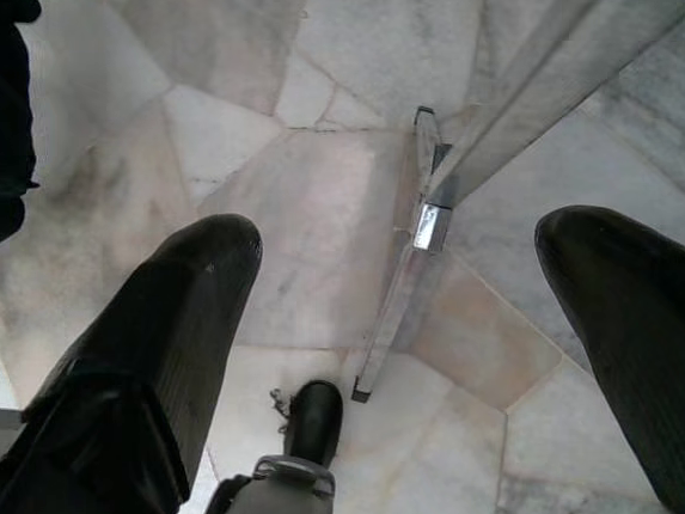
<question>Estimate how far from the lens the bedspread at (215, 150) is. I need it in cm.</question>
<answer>bedspread not found</answer>
<question>Camera distance of pixel (324, 402)? I need it in cm.</question>
<answer>64.5 centimeters</answer>
<question>Is pixel (570, 363) less than 30 centimeters away from where the picture was taken?</question>
<answer>no</answer>
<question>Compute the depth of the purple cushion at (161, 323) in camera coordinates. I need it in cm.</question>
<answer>not in view</answer>
